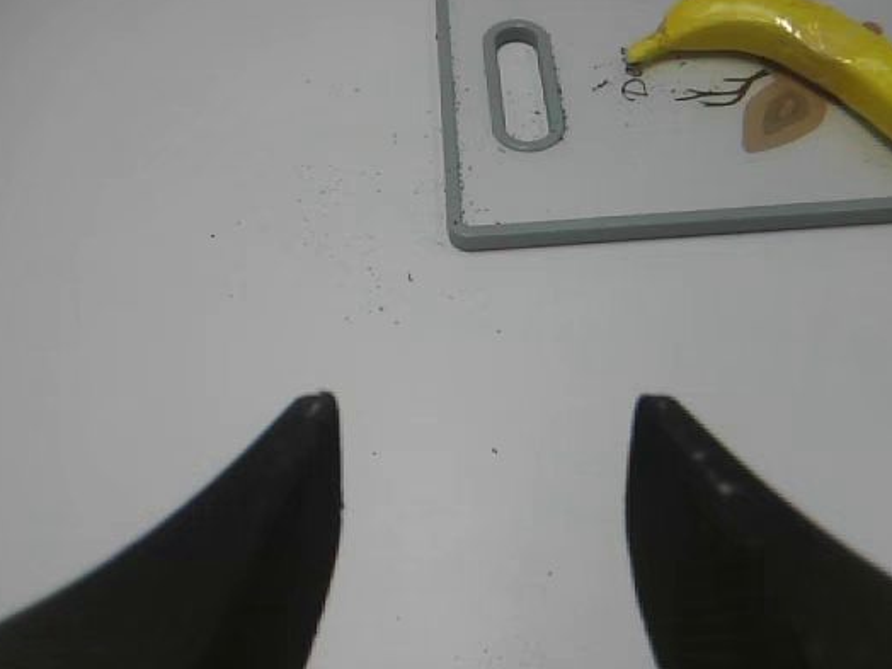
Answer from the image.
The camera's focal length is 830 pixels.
> How far is the banana from the fingertips, broken down into sideways, up-down and forward-back? Answer in a sentence.
The three-part move needed to put the fingertips on the banana is 6.7 inches to the right, 0.7 inches up and 14.4 inches forward.
